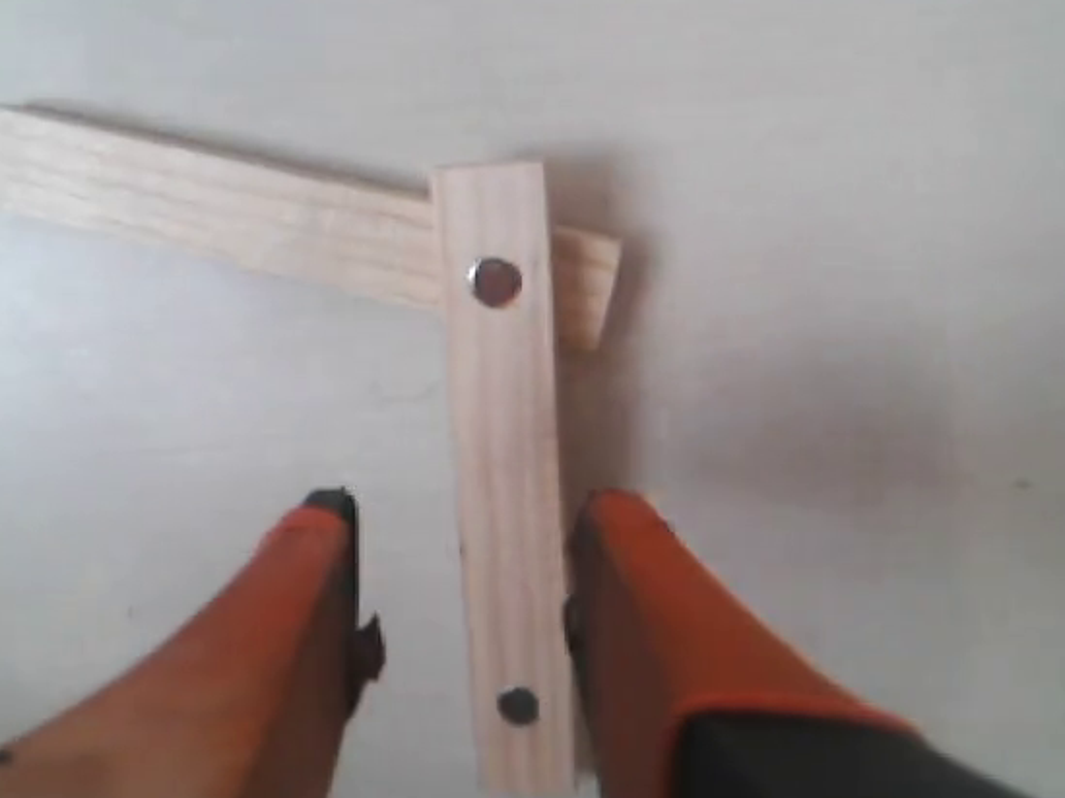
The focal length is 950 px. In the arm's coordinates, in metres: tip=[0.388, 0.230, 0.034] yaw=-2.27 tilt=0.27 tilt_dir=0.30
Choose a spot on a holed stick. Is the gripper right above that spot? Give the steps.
Holed stick: at (501, 465)
Going straight down, the gripper lands at: (511, 479)
Offset right in the image: about -0.002 m
Offset up in the image: about 0.002 m
Image right, in the arm's axes = (cos(yaw), sin(yaw)) = (cos(-2.27), sin(-2.27)) = (-0.644, -0.765)
Image up, in the arm's axes = (-sin(yaw), cos(yaw)) = (0.765, -0.644)
Move = offset right * image right + offset up * image up = -0.002 * (-0.644, -0.765) + 0.002 * (0.765, -0.644) = (0.003, 0.000) m
Goal = tip + move = (0.388, 0.230) + (0.003, 0.000) = (0.391, 0.230) m
Distance to move = sqrt(0.003^2 + 0.000^2) = 0.003 m
Lined up (within 0.02 m)? 0.003 < 0.02, so yes
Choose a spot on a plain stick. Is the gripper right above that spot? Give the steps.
Plain stick: at (220, 206)
Going straight down, the gripper lands at: (511, 479)
Offset right in the image: about -0.052 m
Offset up in the image: about 0.039 m
Image right, in the arm's axes = (cos(yaw), sin(yaw)) = (cos(-2.27), sin(-2.27)) = (-0.644, -0.765)
Image up, in the arm's axes = (-sin(yaw), cos(yaw)) = (0.765, -0.644)
Move = offset right * image right + offset up * image up = -0.052 * (-0.644, -0.765) + 0.039 * (0.765, -0.644) = (0.063, 0.015) m
Goal = tip + move = (0.388, 0.230) + (0.063, 0.015) = (0.451, 0.245) m
Distance to move = sqrt(0.063^2 + 0.015^2) = 0.065 m
Lined up (within 0.02 m)? 0.065 >= 0.02, so no
